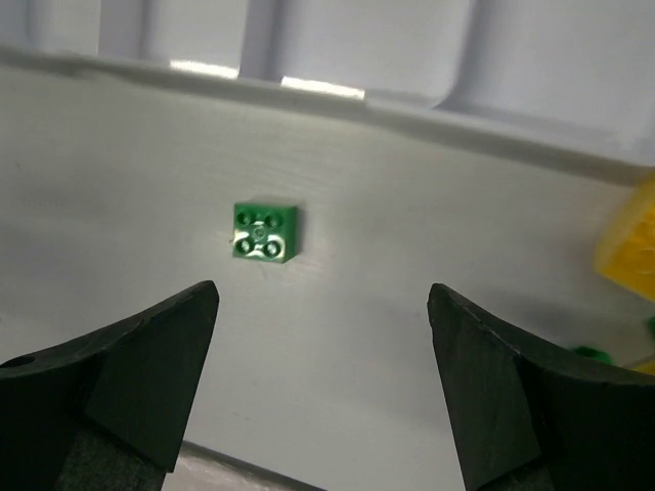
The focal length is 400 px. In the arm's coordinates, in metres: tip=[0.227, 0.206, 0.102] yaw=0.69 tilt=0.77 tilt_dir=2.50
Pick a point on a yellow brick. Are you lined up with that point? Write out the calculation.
Yellow brick: pixel (626, 242)
Spot straight below the gripper: (363, 254)
Offset right in the picture ≈ 0.129 m
Offset up in the picture ≈ 0.014 m
Picture right, in the arm's axes = (cos(yaw), sin(yaw)) = (cos(0.69), sin(0.69)) = (0.771, 0.637)
Picture up, in the arm's axes = (-sin(yaw), cos(yaw)) = (-0.637, 0.771)
Move = offset right × picture right + offset up × picture up = 0.129 × (0.771, 0.637) + 0.014 × (-0.637, 0.771) = (0.091, 0.093) m
New position = tip + move = (0.227, 0.206) + (0.091, 0.093) = (0.318, 0.299) m
Length of the move = √(0.091² + 0.093²) = 0.130 m
Lined up (within 0.02 m)? 0.130 ≥ 0.02, so no
